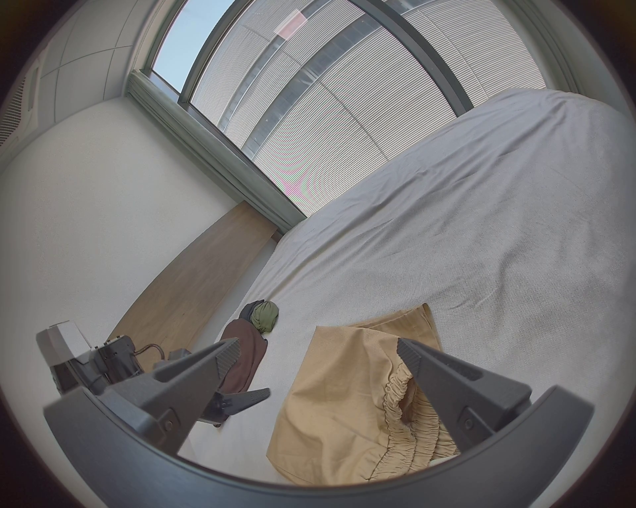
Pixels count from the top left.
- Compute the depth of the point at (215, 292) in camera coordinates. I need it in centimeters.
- 94 cm.
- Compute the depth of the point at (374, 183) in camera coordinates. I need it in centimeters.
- 78 cm.
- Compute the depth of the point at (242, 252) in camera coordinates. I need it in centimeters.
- 119 cm.
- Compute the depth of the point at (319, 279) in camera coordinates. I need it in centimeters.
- 50 cm.
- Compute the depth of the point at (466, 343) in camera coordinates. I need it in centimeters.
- 14 cm.
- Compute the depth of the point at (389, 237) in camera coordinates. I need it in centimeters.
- 39 cm.
